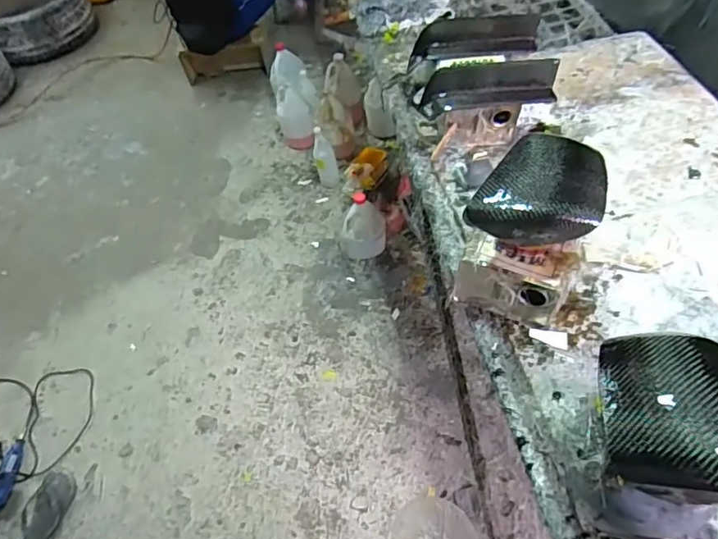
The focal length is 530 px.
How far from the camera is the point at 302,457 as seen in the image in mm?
1488

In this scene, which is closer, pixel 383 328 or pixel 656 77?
pixel 656 77

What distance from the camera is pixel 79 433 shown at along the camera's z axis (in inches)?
63.10

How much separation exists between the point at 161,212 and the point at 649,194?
175.8cm

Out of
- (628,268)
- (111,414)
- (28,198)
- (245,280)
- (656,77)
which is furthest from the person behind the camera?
(28,198)

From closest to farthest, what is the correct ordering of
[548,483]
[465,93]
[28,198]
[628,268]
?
[548,483]
[628,268]
[465,93]
[28,198]

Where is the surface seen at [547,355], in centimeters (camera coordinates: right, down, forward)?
(28.8, 13.2, 80.5)

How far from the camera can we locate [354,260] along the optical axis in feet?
6.240

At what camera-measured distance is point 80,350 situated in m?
1.786

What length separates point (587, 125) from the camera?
3.734ft

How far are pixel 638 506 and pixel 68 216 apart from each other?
222.3cm

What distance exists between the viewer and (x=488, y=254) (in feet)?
2.641

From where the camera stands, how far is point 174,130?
96.98 inches

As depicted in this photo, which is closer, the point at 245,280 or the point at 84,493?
the point at 84,493

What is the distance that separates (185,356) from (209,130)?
1160 mm

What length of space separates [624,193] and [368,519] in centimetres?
99.7

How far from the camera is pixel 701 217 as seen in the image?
939mm

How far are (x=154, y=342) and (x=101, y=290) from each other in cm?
35.5

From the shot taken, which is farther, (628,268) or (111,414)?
(111,414)

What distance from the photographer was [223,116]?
2.498 metres

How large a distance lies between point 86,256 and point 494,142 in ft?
5.329

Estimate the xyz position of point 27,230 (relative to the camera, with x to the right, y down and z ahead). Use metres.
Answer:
(-1.313, -0.154, 2.138)

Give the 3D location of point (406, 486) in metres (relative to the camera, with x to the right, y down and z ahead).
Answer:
(0.129, 0.582, 1.402)
